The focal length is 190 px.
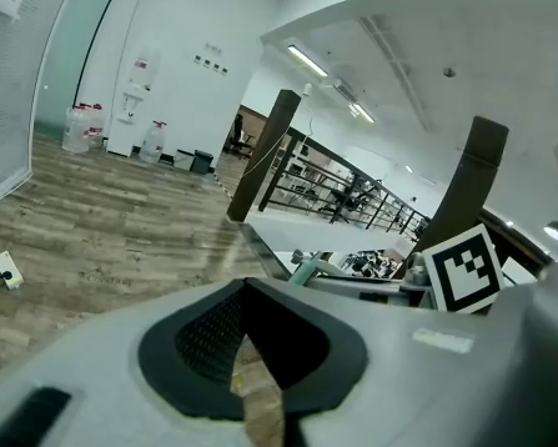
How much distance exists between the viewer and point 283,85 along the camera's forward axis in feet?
13.945

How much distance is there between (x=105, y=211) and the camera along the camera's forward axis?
36.96 inches

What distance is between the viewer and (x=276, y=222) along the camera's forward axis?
6.872 feet

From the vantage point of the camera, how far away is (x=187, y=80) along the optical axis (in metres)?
1.721

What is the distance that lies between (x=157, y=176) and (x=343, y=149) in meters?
6.100

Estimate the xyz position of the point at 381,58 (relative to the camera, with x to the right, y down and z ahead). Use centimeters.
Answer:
(218.4, -301.9, 270.4)

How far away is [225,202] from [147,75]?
5.769 ft

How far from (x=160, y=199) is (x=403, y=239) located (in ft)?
20.127

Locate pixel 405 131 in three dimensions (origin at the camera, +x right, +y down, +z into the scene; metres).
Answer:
(4.381, -2.837, 5.525)

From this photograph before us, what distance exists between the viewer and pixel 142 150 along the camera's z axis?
180.1 cm

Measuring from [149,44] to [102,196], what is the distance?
1.892 m

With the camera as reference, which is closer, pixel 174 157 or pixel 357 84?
pixel 174 157

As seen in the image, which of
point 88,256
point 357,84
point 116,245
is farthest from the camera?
point 357,84

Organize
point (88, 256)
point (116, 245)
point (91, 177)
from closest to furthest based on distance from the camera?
point (88, 256) < point (116, 245) < point (91, 177)

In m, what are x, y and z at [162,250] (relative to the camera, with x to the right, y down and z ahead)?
(-0.691, 0.188, 1.018)

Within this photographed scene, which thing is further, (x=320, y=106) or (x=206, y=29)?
(x=320, y=106)

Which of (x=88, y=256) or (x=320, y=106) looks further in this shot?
(x=320, y=106)

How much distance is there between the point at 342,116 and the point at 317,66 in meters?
2.412

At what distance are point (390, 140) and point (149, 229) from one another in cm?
701.3

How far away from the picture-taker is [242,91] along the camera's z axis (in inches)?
86.74

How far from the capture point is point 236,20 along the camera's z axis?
1540 mm

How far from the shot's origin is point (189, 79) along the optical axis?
1.720 m

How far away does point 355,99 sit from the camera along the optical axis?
4.335 meters
